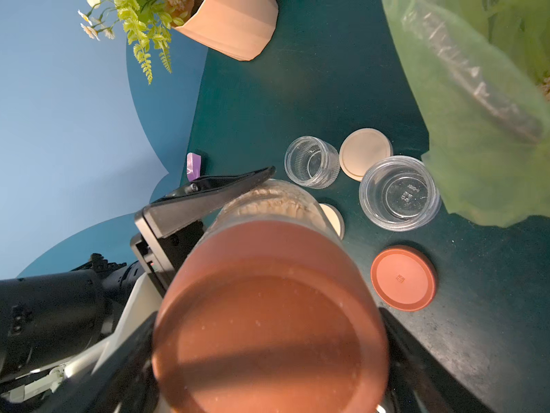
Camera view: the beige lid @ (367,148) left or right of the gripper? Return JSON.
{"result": "right"}
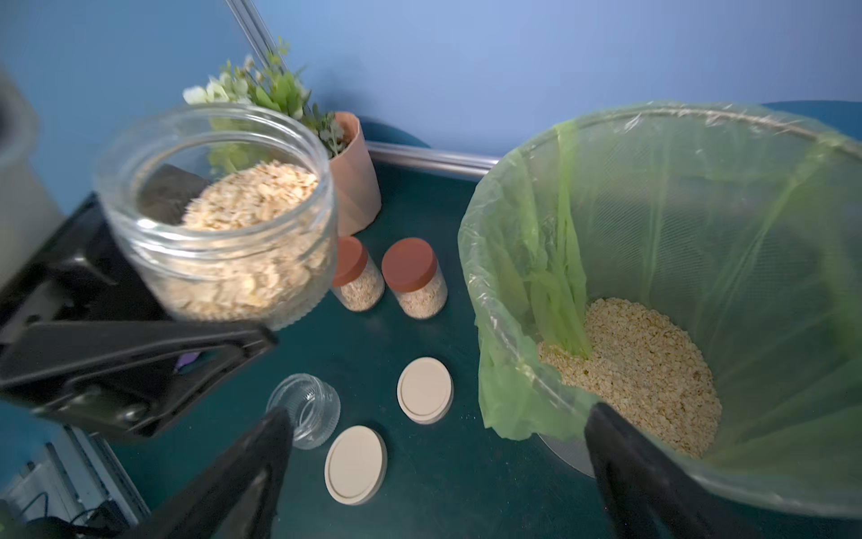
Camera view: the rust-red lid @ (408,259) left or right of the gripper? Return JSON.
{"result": "left"}
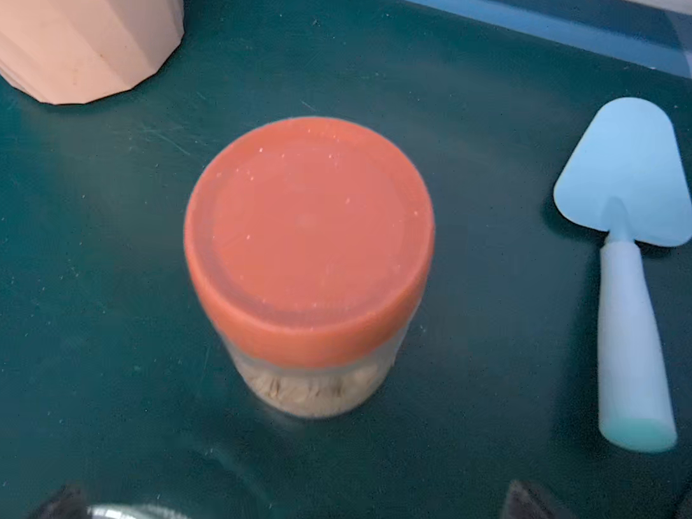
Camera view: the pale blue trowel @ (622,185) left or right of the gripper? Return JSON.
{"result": "right"}
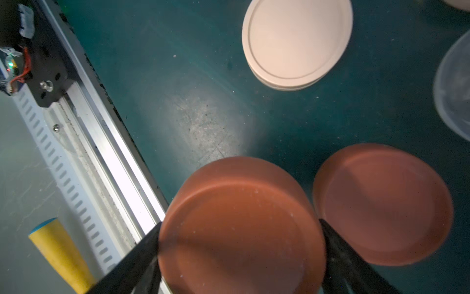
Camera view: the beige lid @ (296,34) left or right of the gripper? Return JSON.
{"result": "right"}
